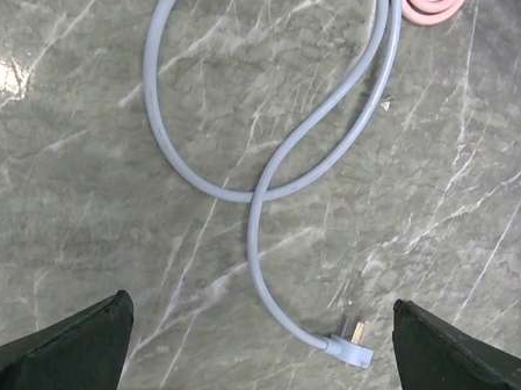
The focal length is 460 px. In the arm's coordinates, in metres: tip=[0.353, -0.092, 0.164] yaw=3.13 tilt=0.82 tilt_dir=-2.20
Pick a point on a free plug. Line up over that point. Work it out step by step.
Free plug: at (351, 346)
Spot straight below the gripper: (140, 230)
Gap right in the picture ≈ 0.146 m
Gap up in the picture ≈ -0.100 m
Picture right, in the arm's axes = (cos(yaw), sin(yaw)) = (cos(3.13), sin(3.13)) = (-1.000, 0.012)
Picture up, in the arm's axes = (-sin(yaw), cos(yaw)) = (-0.012, -1.000)
Move = gap right × picture right + gap up × picture up = 0.146 × (-1.000, 0.012) + (-0.100) × (-0.012, -1.000) = (-0.145, 0.102) m
Target = tip + move = (0.353, -0.092) + (-0.145, 0.102) = (0.208, 0.010) m
Length of the move = √((-0.145)² + 0.102²) = 0.177 m
Already lined up (within 0.02 m)? 0.177 ≥ 0.02, so no
